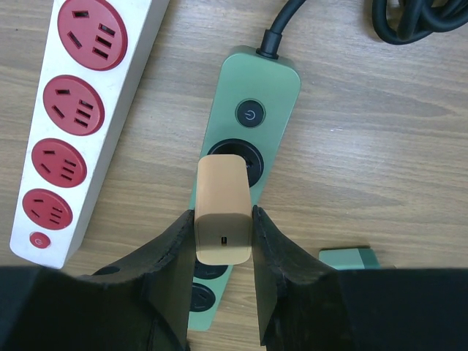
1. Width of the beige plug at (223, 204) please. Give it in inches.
~1.0 in
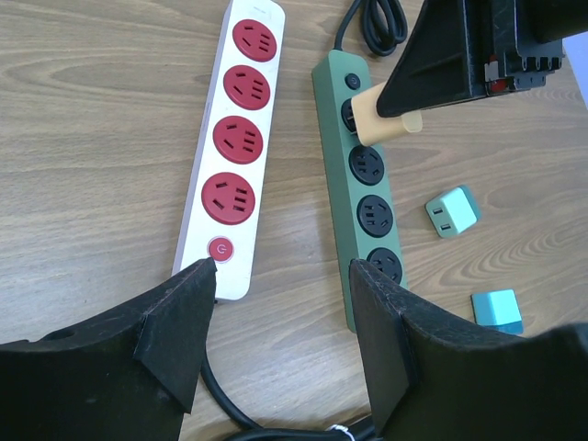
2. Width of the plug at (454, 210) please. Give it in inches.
~1.9 in
